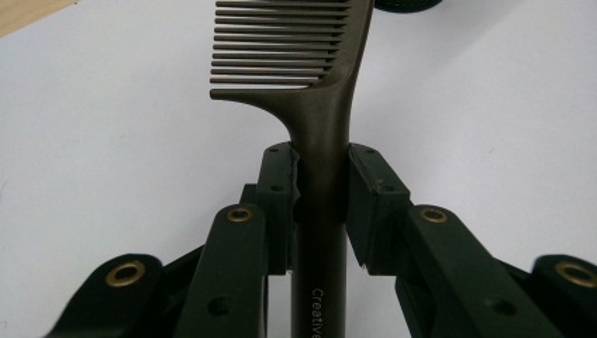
> Find a comb. Give the pixel, then the depth in mm.
[320, 127], 92 millimetres
